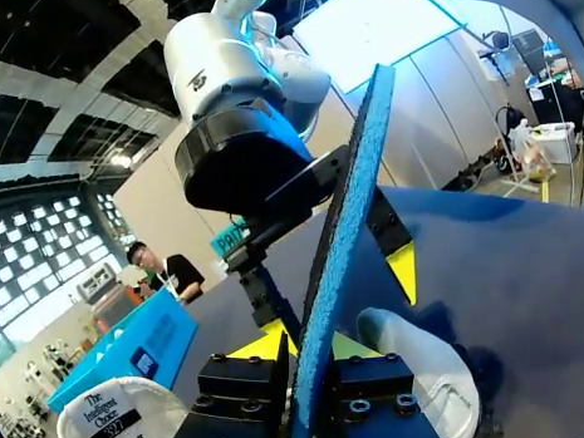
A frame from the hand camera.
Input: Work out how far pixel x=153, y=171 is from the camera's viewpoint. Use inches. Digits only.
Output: 89.6
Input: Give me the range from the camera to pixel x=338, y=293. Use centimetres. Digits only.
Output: 7.5
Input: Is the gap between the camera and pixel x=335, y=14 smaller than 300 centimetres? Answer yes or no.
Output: Yes
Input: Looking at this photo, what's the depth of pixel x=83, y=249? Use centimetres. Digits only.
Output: 512.6
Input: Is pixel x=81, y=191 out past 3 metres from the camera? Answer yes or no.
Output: Yes
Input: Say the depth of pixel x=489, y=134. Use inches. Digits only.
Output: 77.7
